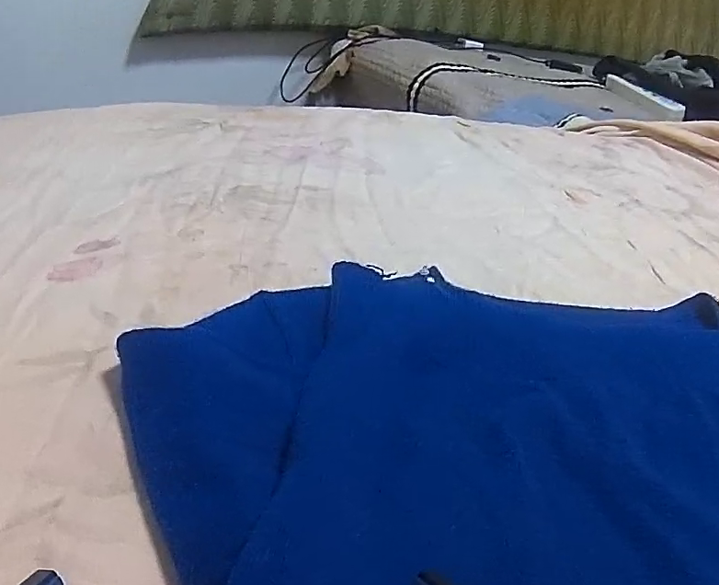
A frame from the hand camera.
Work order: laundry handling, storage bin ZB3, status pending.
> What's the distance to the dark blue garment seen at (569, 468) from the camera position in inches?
9.1 inches
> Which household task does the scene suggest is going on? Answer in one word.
Folding
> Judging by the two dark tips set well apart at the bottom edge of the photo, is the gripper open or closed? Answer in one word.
Open
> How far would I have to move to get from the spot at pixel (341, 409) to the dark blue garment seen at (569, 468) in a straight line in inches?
3.3 inches
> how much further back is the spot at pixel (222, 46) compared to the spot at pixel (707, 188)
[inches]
27.5 inches
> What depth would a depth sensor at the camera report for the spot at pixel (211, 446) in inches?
8.3 inches
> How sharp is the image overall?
The image is somewhat soft and grainy, with fine details smeared.
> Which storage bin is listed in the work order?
The work order lists storage bin ZB3.
